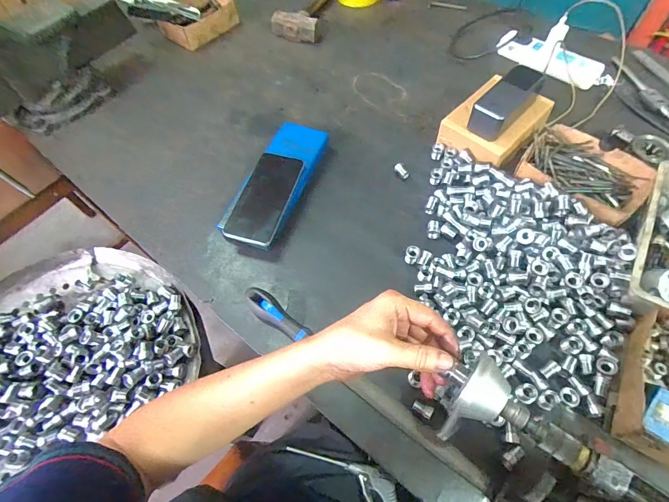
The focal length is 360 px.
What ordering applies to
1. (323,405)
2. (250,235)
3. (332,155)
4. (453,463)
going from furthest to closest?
(332,155) > (250,235) > (323,405) > (453,463)

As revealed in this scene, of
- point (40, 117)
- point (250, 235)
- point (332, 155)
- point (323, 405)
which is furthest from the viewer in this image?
point (40, 117)

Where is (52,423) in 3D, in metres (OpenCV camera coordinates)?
(-0.368, 0.226, 0.467)

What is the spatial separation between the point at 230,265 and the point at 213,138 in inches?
11.16

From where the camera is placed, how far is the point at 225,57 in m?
0.817

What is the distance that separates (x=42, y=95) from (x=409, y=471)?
937mm

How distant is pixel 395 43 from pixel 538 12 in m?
1.487

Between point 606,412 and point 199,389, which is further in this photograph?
point 606,412

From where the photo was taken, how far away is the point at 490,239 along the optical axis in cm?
52.1

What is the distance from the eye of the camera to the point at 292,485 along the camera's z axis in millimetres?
501

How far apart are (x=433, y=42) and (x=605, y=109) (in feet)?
1.222

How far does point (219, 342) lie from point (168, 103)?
0.724 m

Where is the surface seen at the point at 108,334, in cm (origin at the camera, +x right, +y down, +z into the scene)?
(-32.2, 11.9, 51.0)

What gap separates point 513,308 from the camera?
473 mm

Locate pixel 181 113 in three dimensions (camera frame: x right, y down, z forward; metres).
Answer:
(-0.294, -0.264, 0.686)

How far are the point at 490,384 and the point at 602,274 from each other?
12.41 inches

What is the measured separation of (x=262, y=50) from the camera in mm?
853

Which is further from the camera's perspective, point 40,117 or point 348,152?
point 40,117

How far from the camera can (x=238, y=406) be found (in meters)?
0.312

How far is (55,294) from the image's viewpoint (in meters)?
0.555

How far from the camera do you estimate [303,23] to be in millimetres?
828

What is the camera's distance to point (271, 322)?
0.479 metres

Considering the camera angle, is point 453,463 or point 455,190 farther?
point 455,190
